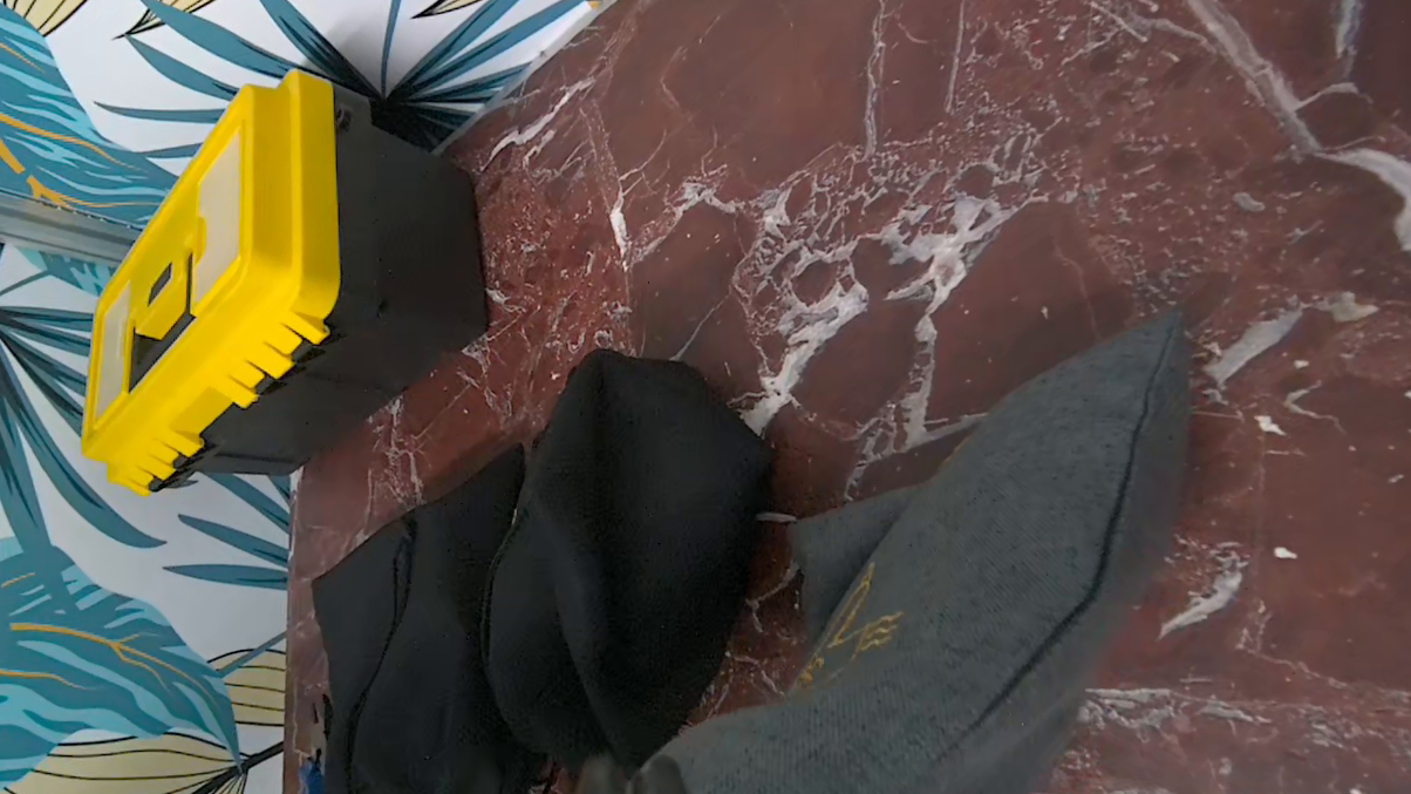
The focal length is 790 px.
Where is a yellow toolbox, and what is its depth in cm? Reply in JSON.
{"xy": [297, 289], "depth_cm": 47.6}
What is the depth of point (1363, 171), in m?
0.269
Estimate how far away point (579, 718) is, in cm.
39.7
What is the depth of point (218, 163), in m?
0.541
